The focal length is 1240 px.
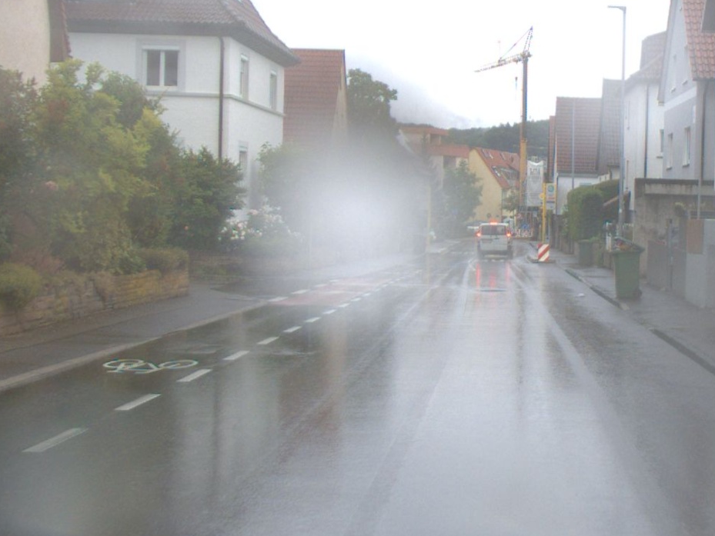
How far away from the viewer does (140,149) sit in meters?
20.5

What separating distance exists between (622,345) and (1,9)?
13968 mm

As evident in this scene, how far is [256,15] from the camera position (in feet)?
151

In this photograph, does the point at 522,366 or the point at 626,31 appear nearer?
the point at 626,31

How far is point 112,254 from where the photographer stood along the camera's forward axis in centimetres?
2219

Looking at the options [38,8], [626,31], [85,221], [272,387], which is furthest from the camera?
[272,387]

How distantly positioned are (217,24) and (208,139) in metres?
3.36

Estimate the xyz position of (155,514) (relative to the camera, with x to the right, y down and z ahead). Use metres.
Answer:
(-1.06, 1.25, 6.83)

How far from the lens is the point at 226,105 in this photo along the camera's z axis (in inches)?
1535

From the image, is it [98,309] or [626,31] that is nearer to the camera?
[98,309]

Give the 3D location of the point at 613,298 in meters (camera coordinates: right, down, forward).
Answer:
(5.64, 0.65, 27.03)

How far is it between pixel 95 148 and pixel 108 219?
1.12 meters

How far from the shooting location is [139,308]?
22176mm

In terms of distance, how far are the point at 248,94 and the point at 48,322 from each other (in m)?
24.3

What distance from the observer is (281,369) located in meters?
42.4

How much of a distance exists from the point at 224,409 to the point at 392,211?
3380 cm

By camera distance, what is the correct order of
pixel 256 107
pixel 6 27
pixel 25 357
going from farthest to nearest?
1. pixel 256 107
2. pixel 6 27
3. pixel 25 357

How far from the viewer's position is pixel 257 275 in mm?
36487

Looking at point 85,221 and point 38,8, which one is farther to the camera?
point 38,8

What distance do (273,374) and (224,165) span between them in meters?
7.81

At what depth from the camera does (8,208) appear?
17173 millimetres

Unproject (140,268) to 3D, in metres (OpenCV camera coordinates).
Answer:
(-3.81, 0.00, 22.77)

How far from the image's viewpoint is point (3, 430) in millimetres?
16826
